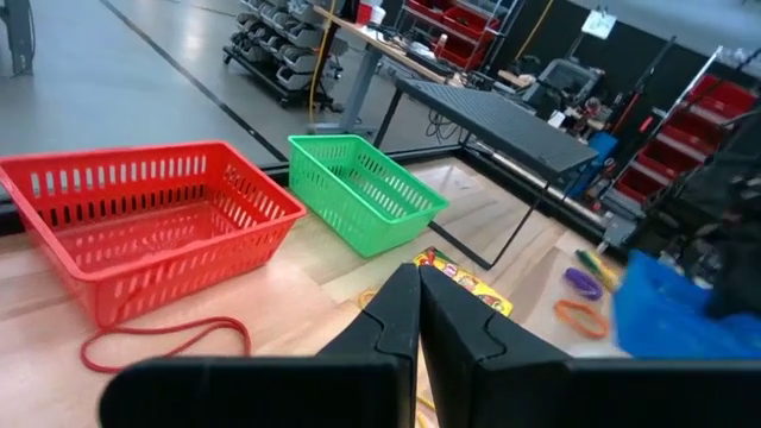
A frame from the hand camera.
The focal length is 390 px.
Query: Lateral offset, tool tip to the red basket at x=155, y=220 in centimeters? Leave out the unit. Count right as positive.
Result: -19.0
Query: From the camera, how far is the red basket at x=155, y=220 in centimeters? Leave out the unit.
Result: 30.0
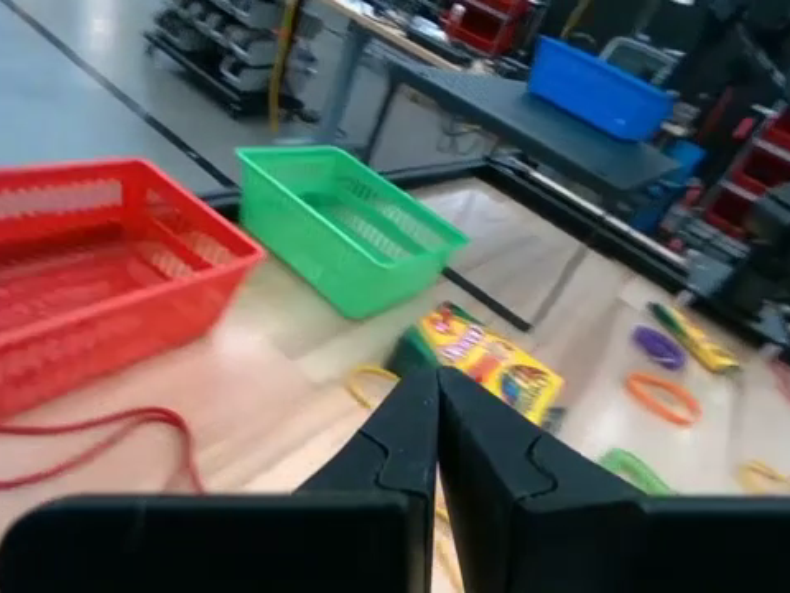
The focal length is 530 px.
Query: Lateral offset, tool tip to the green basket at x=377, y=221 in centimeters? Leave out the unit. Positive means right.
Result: -2.0
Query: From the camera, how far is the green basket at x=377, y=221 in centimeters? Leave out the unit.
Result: 44.5
